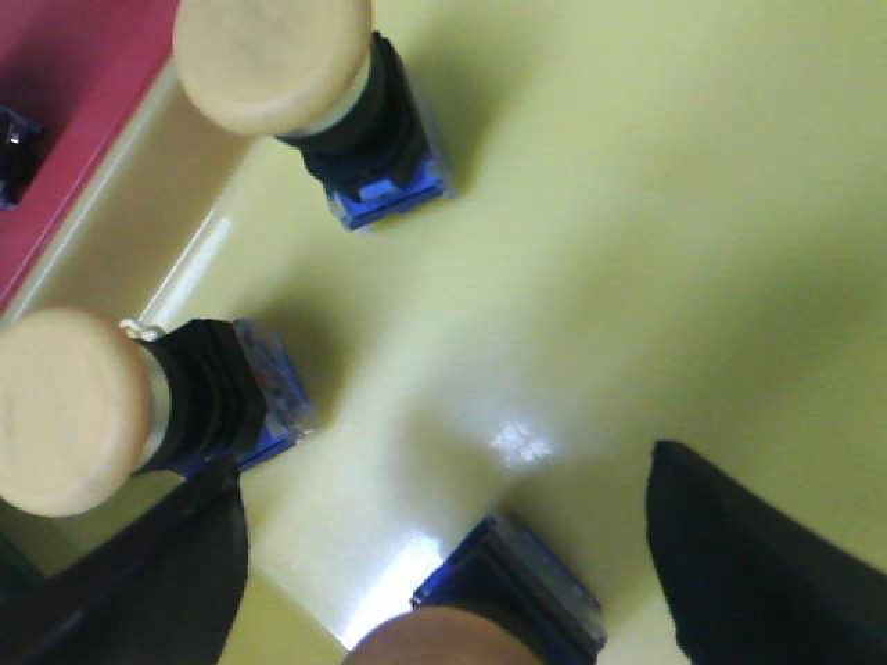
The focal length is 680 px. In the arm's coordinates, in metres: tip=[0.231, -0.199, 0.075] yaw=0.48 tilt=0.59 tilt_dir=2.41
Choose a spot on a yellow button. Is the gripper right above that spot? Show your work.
Yellow button: at (444, 642)
Going straight down, the gripper lands at: (514, 482)
Gap right in the picture ≈ 0.003 m
Gap up in the picture ≈ -0.016 m
Picture right, in the arm's axes = (cos(yaw), sin(yaw)) = (cos(0.48), sin(0.48)) = (0.887, 0.462)
Picture up, in the arm's axes = (-sin(yaw), cos(yaw)) = (-0.462, 0.887)
Move = gap right × picture right + gap up × picture up = 0.003 × (0.887, 0.462) + (-0.016) × (-0.462, 0.887) = (0.010, -0.013) m
Target = tip + move = (0.231, -0.199) + (0.010, -0.013) = (0.241, -0.212) m
Distance to move = √(0.010² + (-0.013)²) = 0.016 m
Lined up (within 0.02 m)? 0.016 < 0.02, so yes
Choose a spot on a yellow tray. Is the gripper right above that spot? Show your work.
Yellow tray: at (638, 208)
Going straight down, the gripper lands at: (514, 482)
Gap right in the picture ≈ 0.036 m
Gap up in the picture ≈ 0.071 m
Picture right, in the arm's axes = (cos(yaw), sin(yaw)) = (cos(0.48), sin(0.48)) = (0.887, 0.462)
Picture up, in the arm's axes = (-sin(yaw), cos(yaw)) = (-0.462, 0.887)
Move = gap right × picture right + gap up × picture up = 0.036 × (0.887, 0.462) + 0.071 × (-0.462, 0.887) = (-0.001, 0.080) m
Target = tip + move = (0.231, -0.199) + (-0.001, 0.080) = (0.230, -0.119) m
Distance to move = √((-0.001)² + 0.080²) = 0.080 m
Lined up (within 0.02 m)? 0.080 ≥ 0.02, so no
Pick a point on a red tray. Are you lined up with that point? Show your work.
Red tray: at (69, 71)
Going straight down, the gripper lands at: (514, 482)
Gap right in the picture ≈ -0.141 m
Gap up in the picture ≈ 0.134 m
Picture right, in the arm's axes = (cos(yaw), sin(yaw)) = (cos(0.48), sin(0.48)) = (0.887, 0.462)
Picture up, in the arm's axes = (-sin(yaw), cos(yaw)) = (-0.462, 0.887)
Move = gap right × picture right + gap up × picture up = -0.141 × (0.887, 0.462) + 0.134 × (-0.462, 0.887) = (-0.187, 0.054) m
Target = tip + move = (0.231, -0.199) + (-0.187, 0.054) = (0.044, -0.145) m
Distance to move = √((-0.187)² + 0.054²) = 0.195 m
Lined up (within 0.02 m)? 0.195 ≥ 0.02, so no
